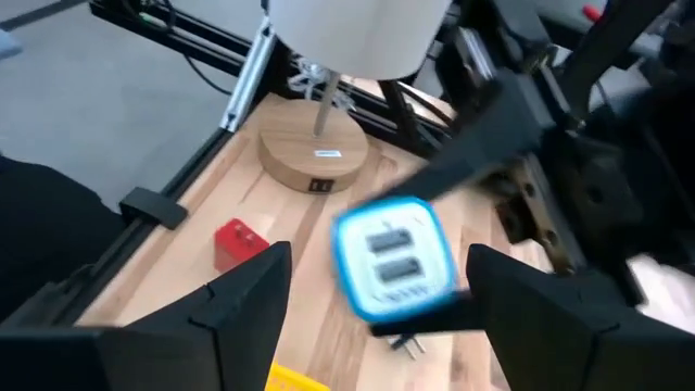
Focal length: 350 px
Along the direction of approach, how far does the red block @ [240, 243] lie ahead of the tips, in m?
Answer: 0.174 metres ahead.
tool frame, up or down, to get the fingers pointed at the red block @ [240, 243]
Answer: In the tool frame, pointing straight at the red block @ [240, 243] requires the gripper to move down.
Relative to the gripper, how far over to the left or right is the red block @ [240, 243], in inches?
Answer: Looks like 4.0 inches to the left.
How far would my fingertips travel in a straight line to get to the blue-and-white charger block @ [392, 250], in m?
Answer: Around 0.008 metres to the blue-and-white charger block @ [392, 250].
